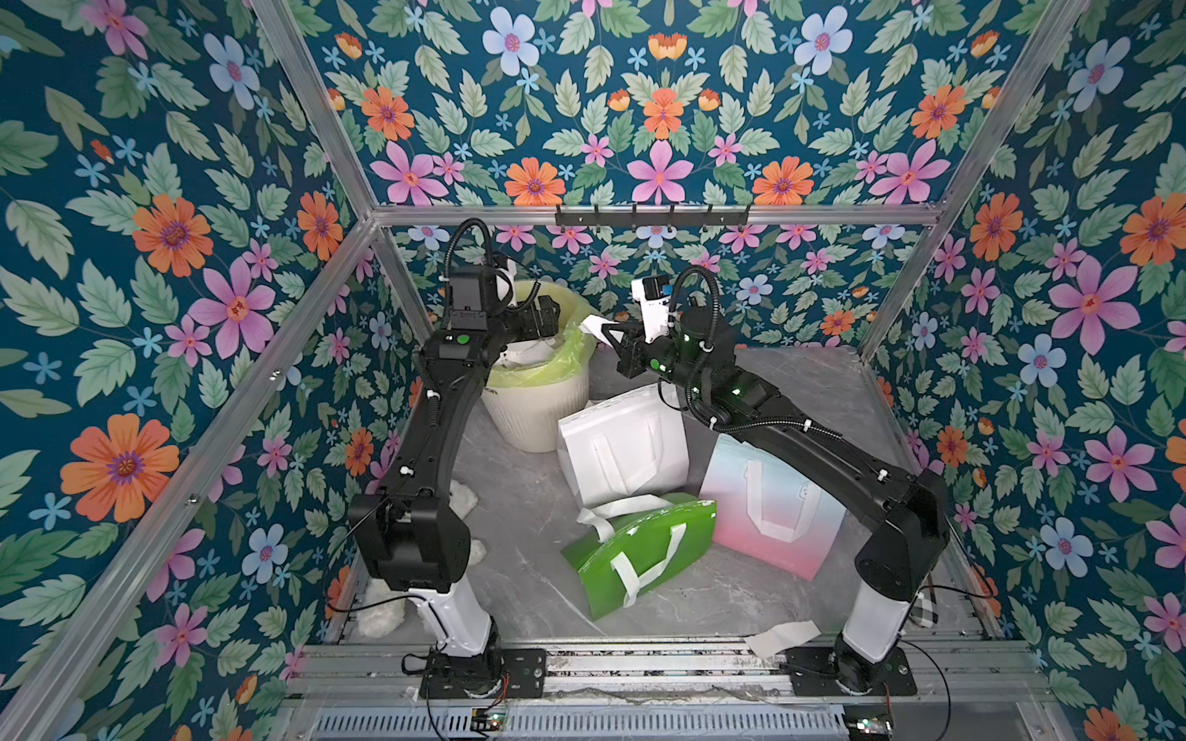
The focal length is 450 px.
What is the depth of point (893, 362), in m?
1.161
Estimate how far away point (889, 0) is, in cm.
69.2
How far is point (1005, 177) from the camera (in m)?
0.824
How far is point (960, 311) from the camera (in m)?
0.930
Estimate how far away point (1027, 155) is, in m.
0.775
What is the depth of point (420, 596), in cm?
52.2
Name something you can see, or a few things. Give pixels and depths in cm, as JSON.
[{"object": "green white tote bag", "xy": [632, 546], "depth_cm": 68.3}, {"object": "aluminium front base rail", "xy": [597, 678], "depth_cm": 76.4}, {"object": "white perforated cable tray", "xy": [518, 722], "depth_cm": 71.4}, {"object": "black hook rack", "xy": [561, 219], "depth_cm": 93.5}]
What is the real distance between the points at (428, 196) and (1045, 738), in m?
1.436
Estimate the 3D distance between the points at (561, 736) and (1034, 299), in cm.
105.1
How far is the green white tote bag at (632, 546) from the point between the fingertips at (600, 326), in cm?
34.5
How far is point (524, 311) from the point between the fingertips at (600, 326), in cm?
12.4
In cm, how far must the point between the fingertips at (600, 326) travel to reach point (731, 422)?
26.9
